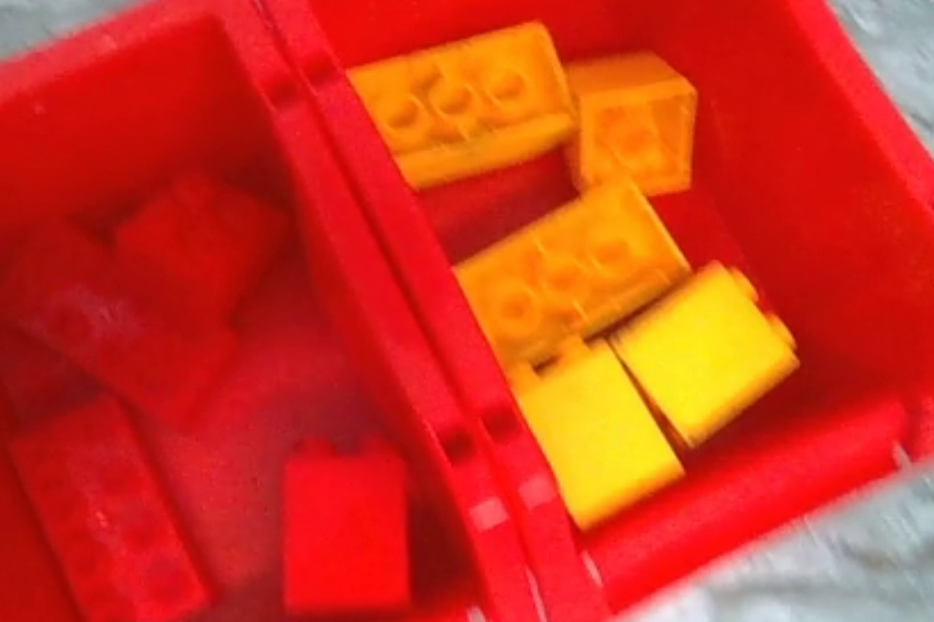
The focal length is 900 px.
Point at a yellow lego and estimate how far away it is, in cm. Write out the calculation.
Location: (477, 105)
Opposite edges: (448, 43), (482, 169)
Apparent size = √((482 − 448)² + (169 − 43)²) = 131 px
Real size ≈ 3.7 cm
Distance = focal length × real size / apparent size = 900 × 3.7 / 131 = 25.4 cm
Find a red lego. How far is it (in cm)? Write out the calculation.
Location: (345, 504)
Opposite edges: (346, 456), (346, 611)
Apparent size = 611 − 456 = 155 px
Real size ≈ 3.9 cm
Distance = focal length × real size / apparent size = 900 × 3.9 / 155 = 22.6 cm
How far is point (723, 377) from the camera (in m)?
0.234
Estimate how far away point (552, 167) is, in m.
0.275
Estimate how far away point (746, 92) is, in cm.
23.4
